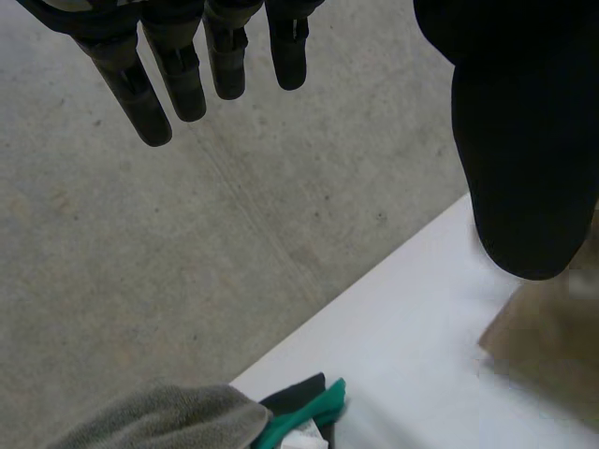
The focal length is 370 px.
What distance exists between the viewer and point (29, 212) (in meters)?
0.57

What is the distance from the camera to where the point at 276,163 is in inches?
27.05

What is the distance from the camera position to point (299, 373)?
51.0 cm

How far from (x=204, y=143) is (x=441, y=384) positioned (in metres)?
0.53

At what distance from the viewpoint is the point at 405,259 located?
2.173ft

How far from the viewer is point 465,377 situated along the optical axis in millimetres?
321

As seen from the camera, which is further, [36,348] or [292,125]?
[292,125]

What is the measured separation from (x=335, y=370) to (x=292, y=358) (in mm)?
129

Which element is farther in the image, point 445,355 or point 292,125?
point 292,125

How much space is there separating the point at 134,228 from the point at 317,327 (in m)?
0.35

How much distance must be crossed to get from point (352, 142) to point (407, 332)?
0.42 meters

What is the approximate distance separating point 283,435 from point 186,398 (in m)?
0.10

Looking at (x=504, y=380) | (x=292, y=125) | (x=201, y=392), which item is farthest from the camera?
(x=292, y=125)

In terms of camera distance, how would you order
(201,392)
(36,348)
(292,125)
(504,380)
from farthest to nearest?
(292,125) → (36,348) → (201,392) → (504,380)

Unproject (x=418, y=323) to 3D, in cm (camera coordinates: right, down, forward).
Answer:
(14.3, 11.6, 44.3)

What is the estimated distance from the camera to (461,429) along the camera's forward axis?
278 mm

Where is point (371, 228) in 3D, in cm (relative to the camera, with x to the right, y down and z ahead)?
(14.2, 0.2, 73.8)

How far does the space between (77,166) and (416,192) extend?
63.4cm

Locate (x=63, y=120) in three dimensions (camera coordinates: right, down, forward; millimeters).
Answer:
(-383, -174, 587)

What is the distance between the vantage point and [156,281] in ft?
2.02

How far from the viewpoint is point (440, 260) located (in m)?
0.57

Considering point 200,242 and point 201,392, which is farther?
point 200,242

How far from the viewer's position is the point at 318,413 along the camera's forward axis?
0.36 m
